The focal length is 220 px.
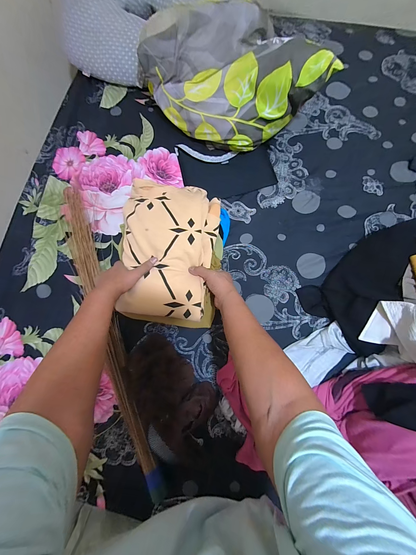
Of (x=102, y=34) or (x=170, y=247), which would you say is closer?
(x=170, y=247)

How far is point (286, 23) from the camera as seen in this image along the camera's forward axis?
0.770 meters

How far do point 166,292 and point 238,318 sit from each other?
0.516ft

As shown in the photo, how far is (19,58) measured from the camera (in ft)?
2.548

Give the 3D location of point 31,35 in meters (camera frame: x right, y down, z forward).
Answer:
(-0.647, -0.883, 0.786)

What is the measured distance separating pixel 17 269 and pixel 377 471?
94.2 cm

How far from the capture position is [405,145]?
0.639 metres

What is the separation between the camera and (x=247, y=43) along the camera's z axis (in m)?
0.563

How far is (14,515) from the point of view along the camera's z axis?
17.5cm

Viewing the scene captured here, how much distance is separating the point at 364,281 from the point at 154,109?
2.602 ft

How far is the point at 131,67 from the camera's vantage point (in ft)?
2.161

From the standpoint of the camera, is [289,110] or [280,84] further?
[289,110]

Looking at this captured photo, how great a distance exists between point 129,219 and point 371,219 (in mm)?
639

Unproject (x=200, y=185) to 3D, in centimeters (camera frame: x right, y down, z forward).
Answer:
(-2.1, -27.0, 63.2)

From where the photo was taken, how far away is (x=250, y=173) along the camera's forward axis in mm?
626

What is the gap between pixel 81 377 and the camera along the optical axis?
0.958 feet

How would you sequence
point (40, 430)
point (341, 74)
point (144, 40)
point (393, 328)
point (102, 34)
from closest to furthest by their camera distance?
point (40, 430), point (393, 328), point (144, 40), point (102, 34), point (341, 74)

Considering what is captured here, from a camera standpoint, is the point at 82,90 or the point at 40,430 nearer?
the point at 40,430

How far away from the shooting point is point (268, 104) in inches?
21.20

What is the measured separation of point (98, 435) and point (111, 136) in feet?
2.736

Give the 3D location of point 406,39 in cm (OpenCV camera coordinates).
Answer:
(69.7, -83.8, 75.6)

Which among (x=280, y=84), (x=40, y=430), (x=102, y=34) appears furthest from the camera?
(x=102, y=34)

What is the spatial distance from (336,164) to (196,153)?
16.34 inches
